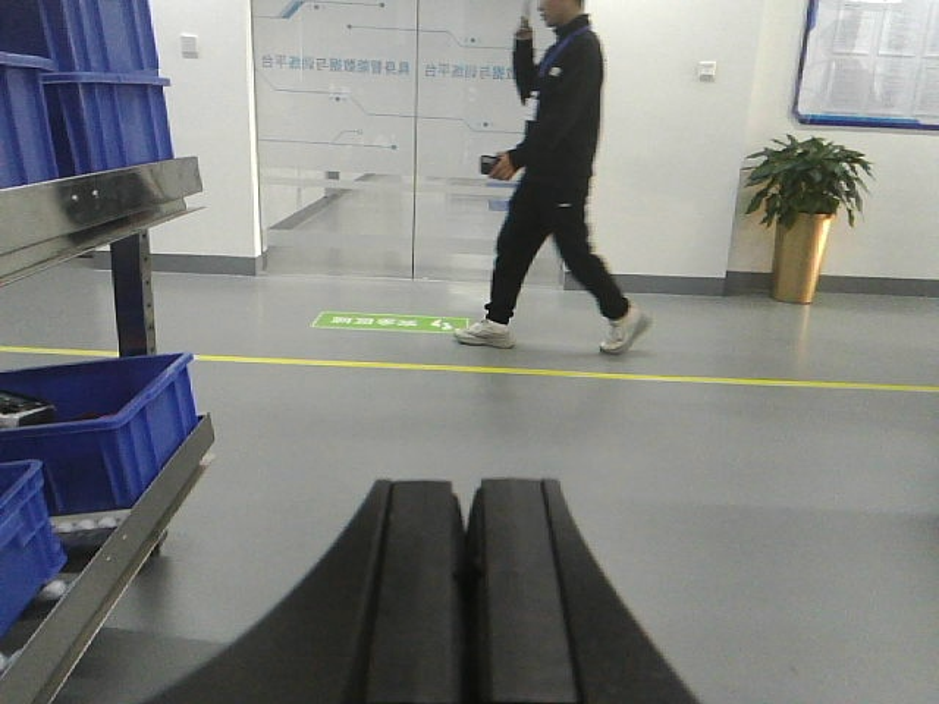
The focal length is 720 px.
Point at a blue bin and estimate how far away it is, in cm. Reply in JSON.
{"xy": [27, 157], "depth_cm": 87.9}
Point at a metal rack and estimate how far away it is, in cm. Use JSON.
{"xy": [56, 220], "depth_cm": 90.3}
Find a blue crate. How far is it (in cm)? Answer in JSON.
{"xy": [125, 411], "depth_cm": 114.9}
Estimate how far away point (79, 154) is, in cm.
101.6
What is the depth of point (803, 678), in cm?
136.9
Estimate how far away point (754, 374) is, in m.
2.948
